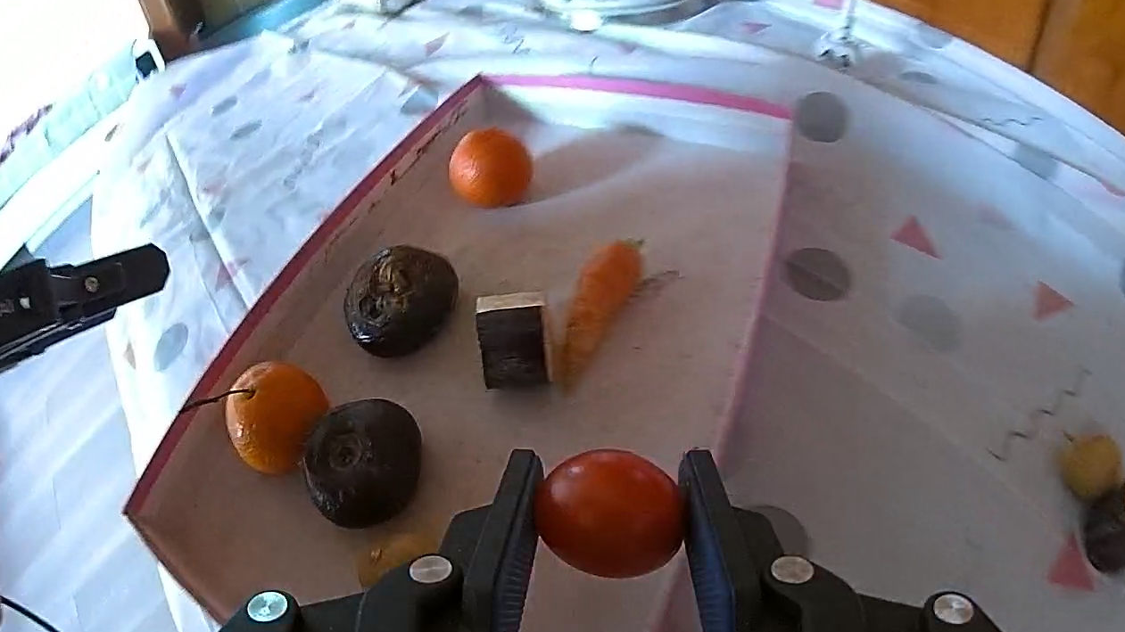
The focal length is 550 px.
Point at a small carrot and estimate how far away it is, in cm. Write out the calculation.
Location: (608, 278)
Edges: (562, 352), (633, 240)
Apparent span = sqrt((633 - 562)^2 + (352 - 240)^2) = 133 px
Real span ≈ 5.1 cm
Depth = focal length * real span / apparent span = 550 * 5.1 / 133 = 21.1 cm
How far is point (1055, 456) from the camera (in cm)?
16.5
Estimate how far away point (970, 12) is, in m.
0.313
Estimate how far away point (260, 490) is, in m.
0.173
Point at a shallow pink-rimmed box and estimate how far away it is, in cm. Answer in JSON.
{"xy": [677, 169], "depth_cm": 26.7}
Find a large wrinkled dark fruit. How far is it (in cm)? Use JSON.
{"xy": [400, 298], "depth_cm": 19.6}
